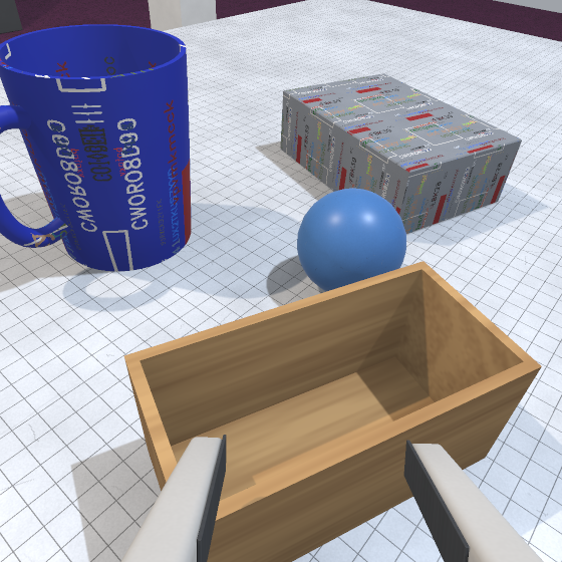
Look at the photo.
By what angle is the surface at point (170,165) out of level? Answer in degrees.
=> ~87 deg.
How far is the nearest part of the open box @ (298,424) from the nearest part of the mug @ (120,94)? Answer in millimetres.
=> ~108 millimeters.
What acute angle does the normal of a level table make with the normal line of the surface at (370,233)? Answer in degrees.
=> ~45 deg.
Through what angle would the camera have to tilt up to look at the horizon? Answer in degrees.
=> ~41 deg.
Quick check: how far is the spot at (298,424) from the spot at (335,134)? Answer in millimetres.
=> ~204 millimeters.
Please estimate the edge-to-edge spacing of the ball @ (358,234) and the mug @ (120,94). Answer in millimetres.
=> ~68 millimeters.
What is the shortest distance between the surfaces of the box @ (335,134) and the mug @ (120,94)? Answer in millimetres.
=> ~103 millimeters.
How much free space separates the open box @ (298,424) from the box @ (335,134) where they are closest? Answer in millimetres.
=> ~96 millimeters.
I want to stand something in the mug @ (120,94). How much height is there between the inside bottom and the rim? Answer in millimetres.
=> ~100 millimeters.
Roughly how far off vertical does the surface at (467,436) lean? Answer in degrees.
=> ~0 deg.
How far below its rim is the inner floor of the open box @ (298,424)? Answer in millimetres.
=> ~54 millimeters.
